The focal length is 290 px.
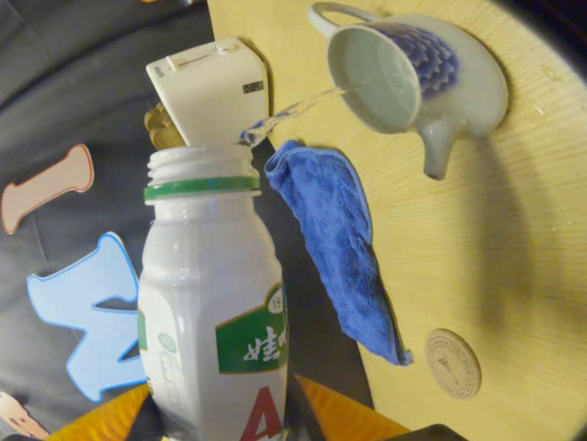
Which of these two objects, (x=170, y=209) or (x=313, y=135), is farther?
(x=313, y=135)

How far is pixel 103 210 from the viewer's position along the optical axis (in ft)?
1.74

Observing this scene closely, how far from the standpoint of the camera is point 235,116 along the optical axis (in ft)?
1.52

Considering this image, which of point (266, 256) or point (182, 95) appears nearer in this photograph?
point (266, 256)

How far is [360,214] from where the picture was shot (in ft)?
1.18

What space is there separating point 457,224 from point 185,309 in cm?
22.2

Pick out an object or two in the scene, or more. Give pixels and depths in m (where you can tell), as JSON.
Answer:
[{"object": "lidless white-and-blue ceramic teapot", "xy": [410, 77]}, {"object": "pale wooden table", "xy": [537, 271]}, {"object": "white plastic water bottle", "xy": [211, 306]}, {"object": "crumpled blue cloth", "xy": [338, 244], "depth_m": 0.418}]

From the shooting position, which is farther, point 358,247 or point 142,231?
point 142,231

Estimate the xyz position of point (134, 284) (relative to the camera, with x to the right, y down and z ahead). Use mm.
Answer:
(-322, 146, 502)

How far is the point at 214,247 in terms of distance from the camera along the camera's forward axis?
0.280 feet

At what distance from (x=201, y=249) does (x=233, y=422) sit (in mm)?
78

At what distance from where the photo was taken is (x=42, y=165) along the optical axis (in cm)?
53.3

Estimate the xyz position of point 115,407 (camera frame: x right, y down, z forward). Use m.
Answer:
(-0.069, 0.087, 0.076)

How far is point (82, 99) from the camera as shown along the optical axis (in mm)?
589

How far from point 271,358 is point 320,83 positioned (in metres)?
0.33

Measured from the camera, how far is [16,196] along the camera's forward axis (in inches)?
19.90

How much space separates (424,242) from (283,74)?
1.052 ft

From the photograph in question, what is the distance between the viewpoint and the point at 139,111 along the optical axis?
0.59 meters
